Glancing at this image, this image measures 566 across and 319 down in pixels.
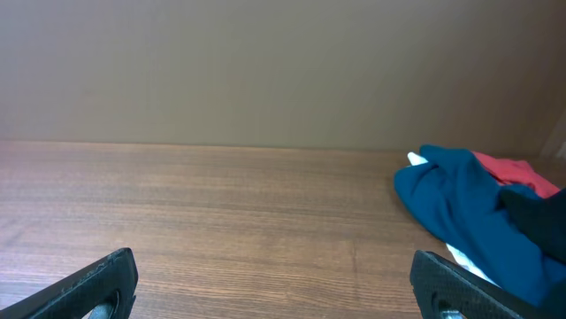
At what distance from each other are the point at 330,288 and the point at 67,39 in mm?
652

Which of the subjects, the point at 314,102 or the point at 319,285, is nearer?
the point at 319,285

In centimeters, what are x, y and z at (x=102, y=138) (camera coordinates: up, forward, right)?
(4.6, 66.0, -41.2)

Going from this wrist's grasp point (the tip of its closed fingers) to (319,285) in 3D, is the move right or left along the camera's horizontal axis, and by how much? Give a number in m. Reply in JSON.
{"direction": "right", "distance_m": 0.043}

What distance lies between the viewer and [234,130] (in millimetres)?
625

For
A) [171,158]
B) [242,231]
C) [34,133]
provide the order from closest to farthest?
[242,231] → [171,158] → [34,133]

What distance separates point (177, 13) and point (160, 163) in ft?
0.928

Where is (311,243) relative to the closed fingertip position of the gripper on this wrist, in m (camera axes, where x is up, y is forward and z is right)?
(-0.073, 0.273, 0.041)

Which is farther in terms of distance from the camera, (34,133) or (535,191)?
(34,133)

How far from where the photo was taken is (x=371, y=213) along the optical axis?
425 mm

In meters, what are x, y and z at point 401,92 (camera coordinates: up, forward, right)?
(0.129, 0.560, 0.237)

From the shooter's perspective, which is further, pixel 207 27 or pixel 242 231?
pixel 207 27

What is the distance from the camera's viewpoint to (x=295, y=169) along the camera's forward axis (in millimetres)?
545

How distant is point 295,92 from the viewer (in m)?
0.575

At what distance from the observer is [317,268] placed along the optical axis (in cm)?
33.0

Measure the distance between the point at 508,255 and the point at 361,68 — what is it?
1.240 ft

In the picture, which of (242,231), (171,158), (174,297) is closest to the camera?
(174,297)

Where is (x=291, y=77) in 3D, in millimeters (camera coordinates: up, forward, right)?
(159, 562, 22)

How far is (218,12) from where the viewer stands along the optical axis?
1.694 ft

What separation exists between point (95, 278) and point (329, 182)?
45.2cm

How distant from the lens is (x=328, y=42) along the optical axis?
0.526 metres

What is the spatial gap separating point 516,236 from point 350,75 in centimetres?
36.5

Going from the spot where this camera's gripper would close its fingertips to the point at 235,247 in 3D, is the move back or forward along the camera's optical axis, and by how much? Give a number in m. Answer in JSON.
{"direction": "forward", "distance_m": 0.267}

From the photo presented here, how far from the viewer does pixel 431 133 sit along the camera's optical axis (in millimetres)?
595

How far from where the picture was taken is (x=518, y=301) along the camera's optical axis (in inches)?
2.44

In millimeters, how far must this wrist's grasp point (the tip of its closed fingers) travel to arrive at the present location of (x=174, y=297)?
254

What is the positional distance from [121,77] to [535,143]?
0.864 meters
